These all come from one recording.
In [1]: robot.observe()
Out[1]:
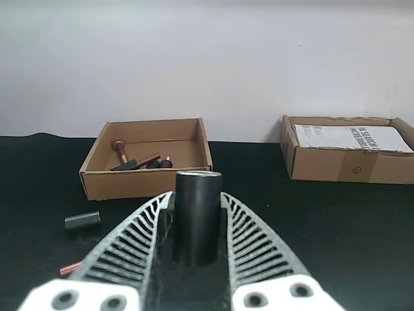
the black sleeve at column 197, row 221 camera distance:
4.7 in
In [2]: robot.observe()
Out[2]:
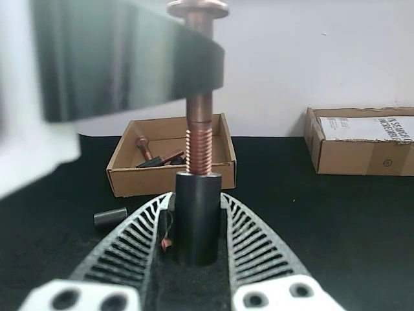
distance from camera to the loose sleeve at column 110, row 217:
12.9 in
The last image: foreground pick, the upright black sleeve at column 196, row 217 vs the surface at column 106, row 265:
the surface at column 106, row 265
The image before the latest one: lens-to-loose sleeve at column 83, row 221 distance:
12.6 in
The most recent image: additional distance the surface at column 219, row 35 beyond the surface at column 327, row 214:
4.1 in
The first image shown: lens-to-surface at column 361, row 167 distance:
14.8 in
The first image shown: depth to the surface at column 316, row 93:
17.8 in
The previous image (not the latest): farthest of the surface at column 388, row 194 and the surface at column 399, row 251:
the surface at column 388, row 194
